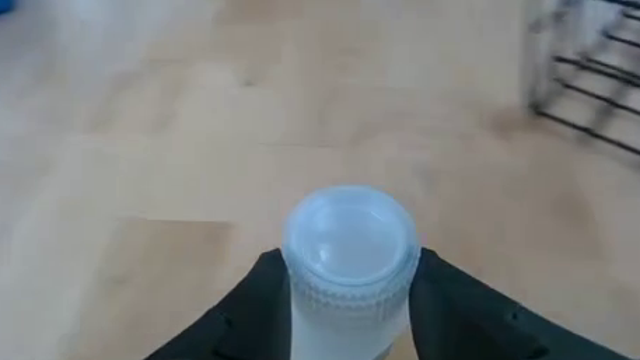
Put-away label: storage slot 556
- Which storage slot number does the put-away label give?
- Slot 556
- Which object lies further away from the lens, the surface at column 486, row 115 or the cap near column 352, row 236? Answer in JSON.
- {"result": "surface at column 486, row 115"}
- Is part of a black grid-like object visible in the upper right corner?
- Yes, part of a black grid-like object is visible there.
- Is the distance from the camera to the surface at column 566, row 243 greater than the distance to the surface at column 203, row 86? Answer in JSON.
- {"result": false}
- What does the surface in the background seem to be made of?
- It seems to be made of light-coloured wood.
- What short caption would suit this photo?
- Gripper holding a white-capped container
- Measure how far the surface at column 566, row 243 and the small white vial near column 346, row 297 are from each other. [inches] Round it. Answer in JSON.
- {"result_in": 4}
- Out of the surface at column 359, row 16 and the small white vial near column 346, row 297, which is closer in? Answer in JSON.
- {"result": "small white vial near column 346, row 297"}
